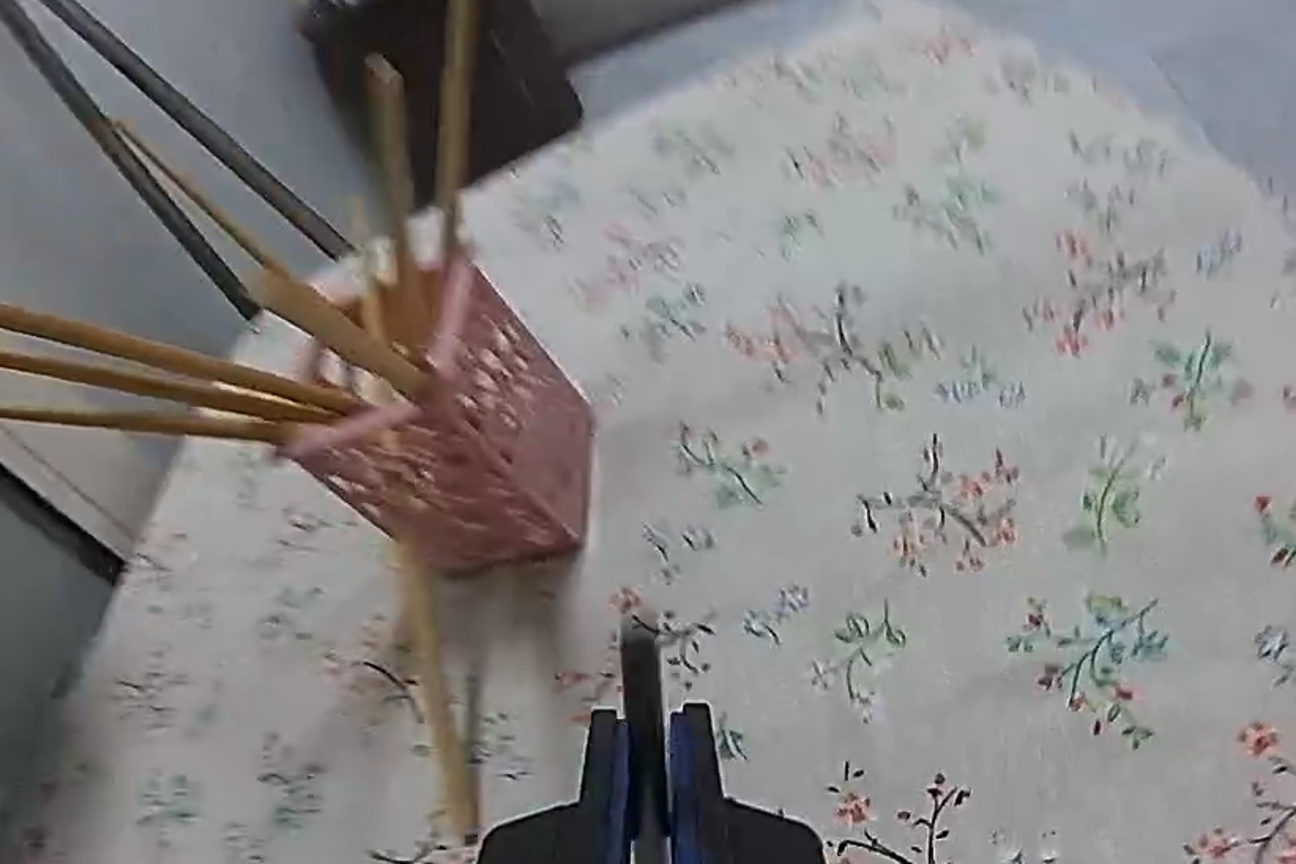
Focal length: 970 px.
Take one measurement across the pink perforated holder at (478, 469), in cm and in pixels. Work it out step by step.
Real size ~ 8.9 cm
Edges: (396, 535), (553, 362)
Apparent size = sqrt((553 - 396)**2 + (535 - 362)**2) = 234 px
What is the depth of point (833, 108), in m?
0.444
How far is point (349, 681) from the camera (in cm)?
38.1
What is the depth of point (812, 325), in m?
0.371
